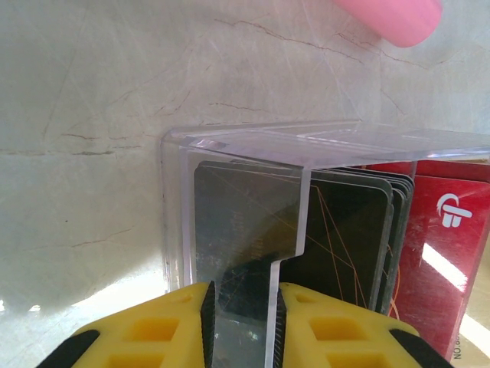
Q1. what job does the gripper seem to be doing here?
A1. Handling cards at a clear holder

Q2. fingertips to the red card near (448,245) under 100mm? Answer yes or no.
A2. yes

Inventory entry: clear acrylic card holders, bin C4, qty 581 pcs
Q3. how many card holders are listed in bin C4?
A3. 581 pcs

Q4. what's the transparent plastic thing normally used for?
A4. Holding cards

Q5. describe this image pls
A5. A yellow gripper is over a clear plastic holder with dark cards in it, next to a red card and a pink object on a cracked grey surface.

